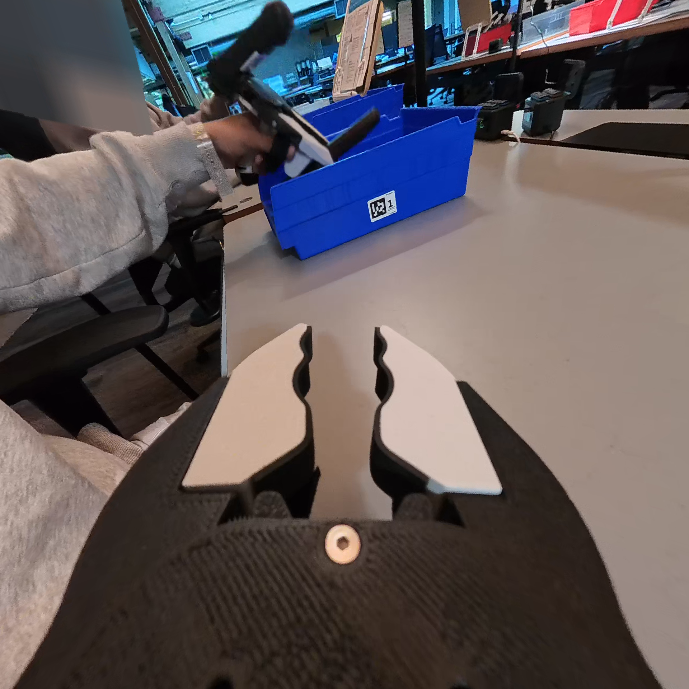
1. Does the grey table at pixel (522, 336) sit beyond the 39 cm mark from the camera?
No
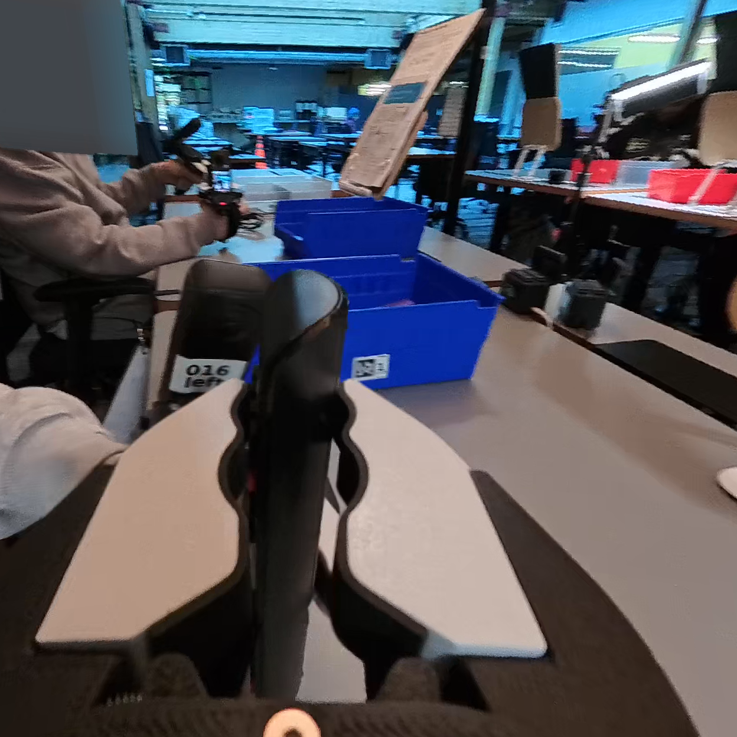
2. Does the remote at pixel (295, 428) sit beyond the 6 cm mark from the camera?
Yes
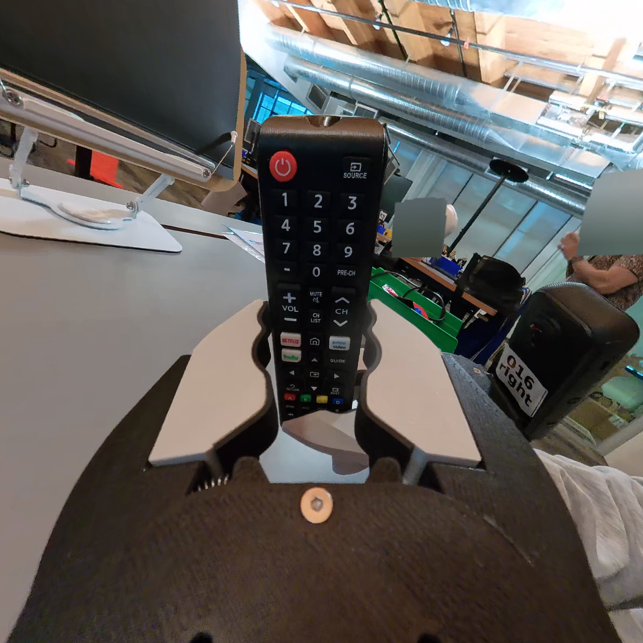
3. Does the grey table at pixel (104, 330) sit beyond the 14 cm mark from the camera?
Yes
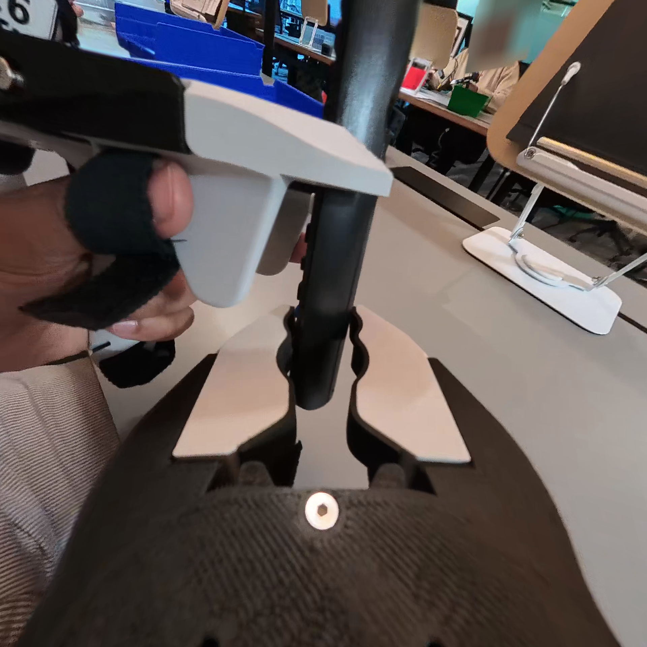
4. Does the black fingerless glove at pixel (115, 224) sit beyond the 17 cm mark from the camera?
No
